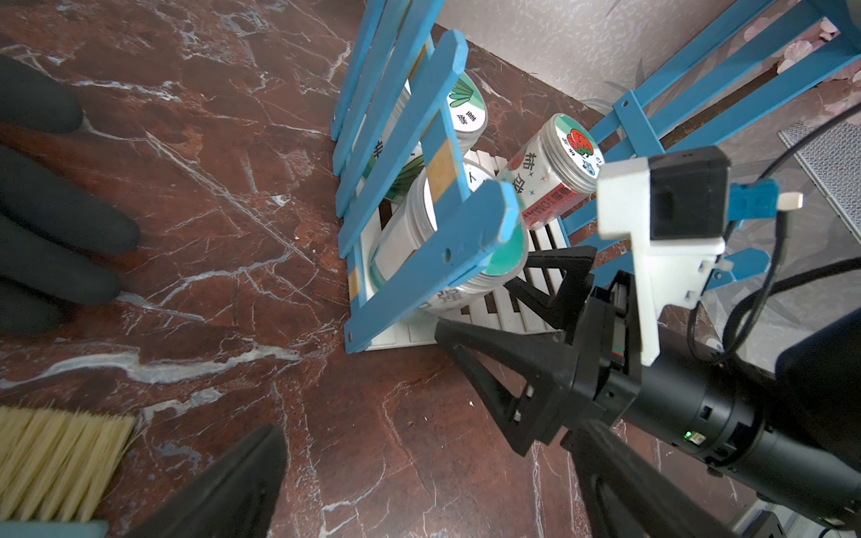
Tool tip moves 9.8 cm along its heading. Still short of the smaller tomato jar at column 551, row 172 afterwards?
yes

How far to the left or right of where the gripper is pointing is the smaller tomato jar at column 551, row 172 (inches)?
right: 4.8

